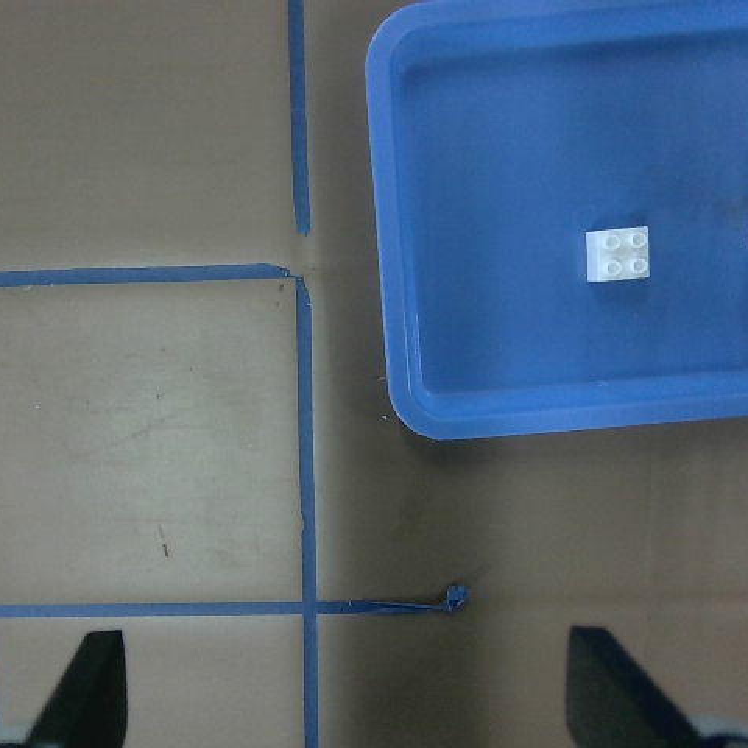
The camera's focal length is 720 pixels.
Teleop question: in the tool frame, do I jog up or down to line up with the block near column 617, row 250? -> It's up in the gripper's frame.
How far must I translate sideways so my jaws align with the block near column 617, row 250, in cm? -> From here, 18.7 cm to the right.
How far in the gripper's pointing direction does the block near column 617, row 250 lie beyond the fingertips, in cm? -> Estimated 30.5 cm.
